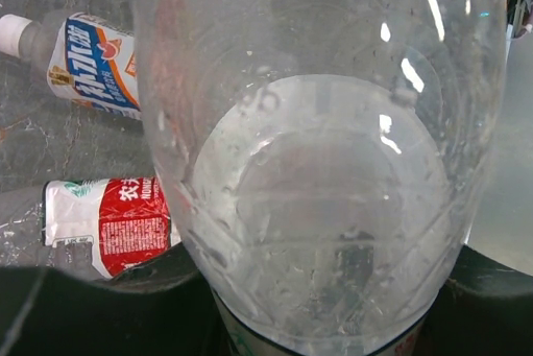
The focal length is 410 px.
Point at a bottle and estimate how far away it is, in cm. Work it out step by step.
Position in the image: (79, 57)
Edge pixels: (58, 96), (86, 14)
Span in pixels = √((86 − 58)² + (96 − 14)²) = 87 px
Actual span ≈ 6.4 cm
Depth = focal length × actual span / span in pixels = 410 × 6.4 / 87 = 30.2 cm
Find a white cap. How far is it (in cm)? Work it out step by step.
Position in the image: (7, 31)
Edge pixels: (3, 52), (16, 16)
Span in pixels = √((16 − 3)² + (52 − 16)²) = 38 px
Actual span ≈ 2.9 cm
Depth = focal length × actual span / span in pixels = 410 × 2.9 / 38 = 31.3 cm
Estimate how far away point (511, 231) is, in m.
0.44
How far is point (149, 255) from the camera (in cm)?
28.9
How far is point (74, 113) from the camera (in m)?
0.34
